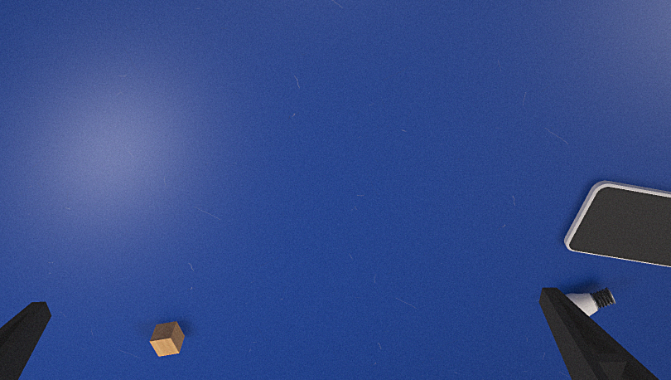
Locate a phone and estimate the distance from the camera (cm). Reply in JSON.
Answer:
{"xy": [629, 224], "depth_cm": 45.6}

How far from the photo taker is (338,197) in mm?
452

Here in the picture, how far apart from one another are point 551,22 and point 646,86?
9.4 cm

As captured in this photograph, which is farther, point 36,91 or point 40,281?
point 40,281

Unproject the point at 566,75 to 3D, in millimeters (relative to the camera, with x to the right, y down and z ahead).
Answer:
(172, -85, 394)

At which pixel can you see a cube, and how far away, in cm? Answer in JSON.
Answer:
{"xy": [167, 338], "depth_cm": 51.4}

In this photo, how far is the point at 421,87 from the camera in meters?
0.399

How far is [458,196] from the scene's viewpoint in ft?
1.480

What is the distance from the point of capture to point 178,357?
0.561 metres

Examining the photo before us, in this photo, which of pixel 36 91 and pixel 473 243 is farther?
pixel 473 243

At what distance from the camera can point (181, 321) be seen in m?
0.532

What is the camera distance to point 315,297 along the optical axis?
514mm

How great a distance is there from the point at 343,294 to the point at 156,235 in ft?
0.601

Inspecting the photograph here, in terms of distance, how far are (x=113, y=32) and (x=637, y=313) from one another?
53.5 cm

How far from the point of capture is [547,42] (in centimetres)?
38.1

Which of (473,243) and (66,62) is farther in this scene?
(473,243)

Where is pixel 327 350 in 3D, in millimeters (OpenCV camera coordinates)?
(-8, 168, 555)

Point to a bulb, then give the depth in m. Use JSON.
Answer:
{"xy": [592, 300], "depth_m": 0.489}

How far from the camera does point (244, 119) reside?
1.356 ft

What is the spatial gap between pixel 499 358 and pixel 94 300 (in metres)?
0.418
